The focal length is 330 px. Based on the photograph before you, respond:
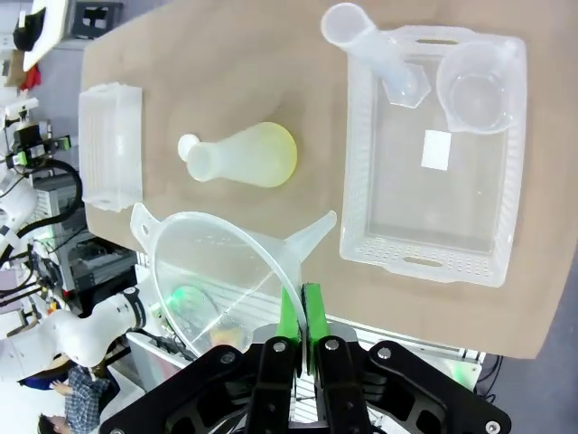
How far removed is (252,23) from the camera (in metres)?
0.489

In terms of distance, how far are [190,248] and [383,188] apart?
34.3 cm

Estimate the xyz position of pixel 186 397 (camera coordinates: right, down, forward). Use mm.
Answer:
(-30, 50, 81)

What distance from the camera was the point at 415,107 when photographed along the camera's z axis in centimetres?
40.5

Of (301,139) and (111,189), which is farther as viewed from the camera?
(111,189)

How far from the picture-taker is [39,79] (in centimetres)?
280.5

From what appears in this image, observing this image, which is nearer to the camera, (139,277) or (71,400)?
(139,277)

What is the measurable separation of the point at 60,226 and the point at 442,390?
6.422 feet

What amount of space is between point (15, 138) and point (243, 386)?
68.7 cm

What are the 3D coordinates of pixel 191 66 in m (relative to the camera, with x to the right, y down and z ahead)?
(-0.196, -0.304, 0.572)

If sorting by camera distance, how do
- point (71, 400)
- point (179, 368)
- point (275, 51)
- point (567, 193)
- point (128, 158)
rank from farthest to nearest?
point (71, 400) → point (179, 368) → point (128, 158) → point (275, 51) → point (567, 193)

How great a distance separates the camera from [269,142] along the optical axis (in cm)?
45.7

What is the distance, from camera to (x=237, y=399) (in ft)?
0.312

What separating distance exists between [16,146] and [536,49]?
0.888 m

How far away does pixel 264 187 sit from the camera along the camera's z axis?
552mm

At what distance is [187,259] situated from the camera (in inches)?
6.93

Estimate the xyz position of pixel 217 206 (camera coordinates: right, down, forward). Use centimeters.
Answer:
(-14.1, -2.9, 61.2)

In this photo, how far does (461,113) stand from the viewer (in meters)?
0.377

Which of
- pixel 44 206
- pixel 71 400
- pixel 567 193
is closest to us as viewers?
pixel 567 193

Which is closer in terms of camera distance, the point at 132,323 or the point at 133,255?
the point at 132,323

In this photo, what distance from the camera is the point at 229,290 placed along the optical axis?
0.183 m

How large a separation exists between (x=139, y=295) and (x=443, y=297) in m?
0.816

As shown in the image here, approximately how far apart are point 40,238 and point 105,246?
66.1 cm
